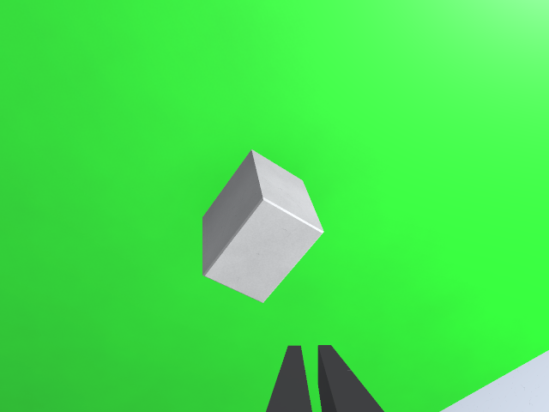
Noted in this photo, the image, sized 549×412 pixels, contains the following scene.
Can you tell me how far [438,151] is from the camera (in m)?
0.295

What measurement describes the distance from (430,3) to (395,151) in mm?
86

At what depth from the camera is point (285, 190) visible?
25.4 centimetres

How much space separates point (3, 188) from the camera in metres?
0.268

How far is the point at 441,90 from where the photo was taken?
0.900ft

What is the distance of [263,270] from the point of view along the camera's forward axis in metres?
0.246

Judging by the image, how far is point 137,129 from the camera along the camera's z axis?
26.1 cm

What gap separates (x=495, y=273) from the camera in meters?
0.355

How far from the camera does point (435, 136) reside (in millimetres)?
289

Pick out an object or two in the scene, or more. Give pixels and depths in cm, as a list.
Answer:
- block (257, 228): 23.2 cm

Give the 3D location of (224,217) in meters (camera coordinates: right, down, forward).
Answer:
(-0.028, 0.006, 0.258)

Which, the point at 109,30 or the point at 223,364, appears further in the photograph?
the point at 223,364

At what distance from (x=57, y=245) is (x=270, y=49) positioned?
7.03 inches

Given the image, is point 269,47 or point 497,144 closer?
point 269,47

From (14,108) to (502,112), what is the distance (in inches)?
11.17

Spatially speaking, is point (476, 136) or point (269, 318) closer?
point (476, 136)

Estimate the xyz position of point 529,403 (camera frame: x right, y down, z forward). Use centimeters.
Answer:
(77.0, 59.7, 139.2)

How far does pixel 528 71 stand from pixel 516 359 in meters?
0.263
